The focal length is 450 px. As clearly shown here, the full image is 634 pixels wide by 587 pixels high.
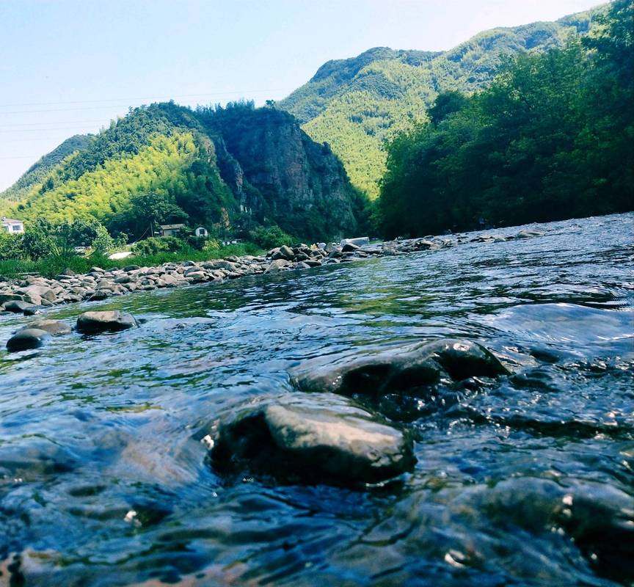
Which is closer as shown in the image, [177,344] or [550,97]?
[177,344]

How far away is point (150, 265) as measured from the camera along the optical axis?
1209 inches

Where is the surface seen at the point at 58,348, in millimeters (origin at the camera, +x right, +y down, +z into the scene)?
(-3185, 682, 5598)

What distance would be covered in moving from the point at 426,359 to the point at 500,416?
22.7 inches

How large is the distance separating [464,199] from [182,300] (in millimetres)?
34097

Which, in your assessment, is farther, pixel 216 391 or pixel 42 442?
pixel 216 391

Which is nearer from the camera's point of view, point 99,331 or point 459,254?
point 99,331

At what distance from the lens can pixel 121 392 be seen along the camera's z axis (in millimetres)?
3340

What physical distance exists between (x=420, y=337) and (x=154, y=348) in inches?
114

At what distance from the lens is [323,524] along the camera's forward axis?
1.56 meters

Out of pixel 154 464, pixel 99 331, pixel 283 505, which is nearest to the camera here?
pixel 283 505

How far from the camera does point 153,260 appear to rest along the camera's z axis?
3133 centimetres

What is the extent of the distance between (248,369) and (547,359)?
219 cm

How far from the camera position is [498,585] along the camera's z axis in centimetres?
121

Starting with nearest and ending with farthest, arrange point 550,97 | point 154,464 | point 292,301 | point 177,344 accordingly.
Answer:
point 154,464 < point 177,344 < point 292,301 < point 550,97

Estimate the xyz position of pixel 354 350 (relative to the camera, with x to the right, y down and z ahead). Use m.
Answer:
(0.30, 0.46, 3.67)

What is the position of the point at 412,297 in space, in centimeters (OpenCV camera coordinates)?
(139, 6, 663)

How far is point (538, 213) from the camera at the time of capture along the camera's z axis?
32.8 m

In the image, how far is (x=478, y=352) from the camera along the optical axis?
9.47 ft

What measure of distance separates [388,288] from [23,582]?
7.18 metres

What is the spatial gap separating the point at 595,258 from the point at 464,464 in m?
7.77

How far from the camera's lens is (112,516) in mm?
1700

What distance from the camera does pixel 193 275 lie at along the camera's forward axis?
18.2m
